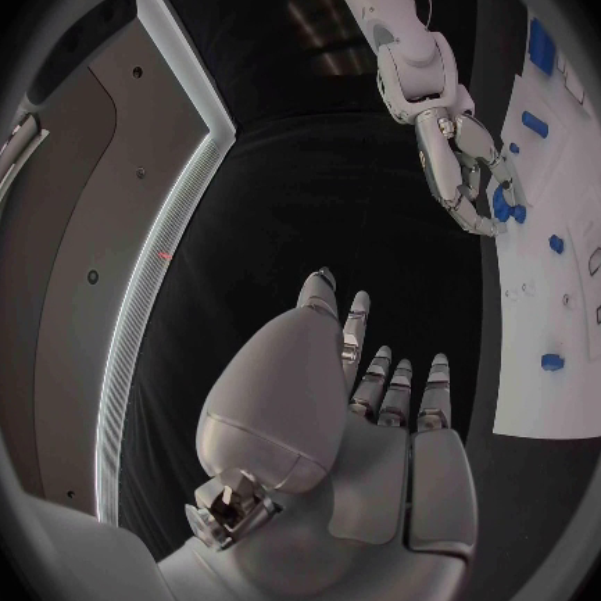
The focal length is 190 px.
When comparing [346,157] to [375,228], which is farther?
[346,157]

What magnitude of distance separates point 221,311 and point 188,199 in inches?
36.77

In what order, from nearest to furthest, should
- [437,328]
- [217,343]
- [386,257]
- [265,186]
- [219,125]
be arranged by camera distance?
[437,328] → [386,257] → [217,343] → [265,186] → [219,125]

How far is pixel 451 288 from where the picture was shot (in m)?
0.428

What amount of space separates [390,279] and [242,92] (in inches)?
71.63

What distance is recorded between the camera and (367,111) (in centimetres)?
91.8

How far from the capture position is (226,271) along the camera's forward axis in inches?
32.03

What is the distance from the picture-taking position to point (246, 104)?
1366 mm

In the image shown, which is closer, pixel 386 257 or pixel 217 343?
pixel 386 257

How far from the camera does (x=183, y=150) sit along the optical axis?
1152 millimetres

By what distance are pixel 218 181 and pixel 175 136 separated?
49.5 cm

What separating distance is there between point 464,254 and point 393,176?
377mm

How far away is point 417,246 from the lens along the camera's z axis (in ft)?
1.689

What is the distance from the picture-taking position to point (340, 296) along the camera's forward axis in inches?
22.34

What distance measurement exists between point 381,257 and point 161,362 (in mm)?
1063

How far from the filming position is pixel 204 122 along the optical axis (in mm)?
1269

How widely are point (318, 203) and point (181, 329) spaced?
79.2 cm

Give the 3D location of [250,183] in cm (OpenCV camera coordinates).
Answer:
(-30.1, -55.4, 102.6)

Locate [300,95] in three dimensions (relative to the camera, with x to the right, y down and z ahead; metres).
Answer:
(-0.014, -1.225, 1.092)

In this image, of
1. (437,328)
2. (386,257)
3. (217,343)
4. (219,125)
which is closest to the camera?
(437,328)

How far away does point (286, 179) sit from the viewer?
0.898 m

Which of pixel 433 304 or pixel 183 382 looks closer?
pixel 433 304

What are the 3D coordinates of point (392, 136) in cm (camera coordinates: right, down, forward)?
(44.9, -65.3, 73.6)
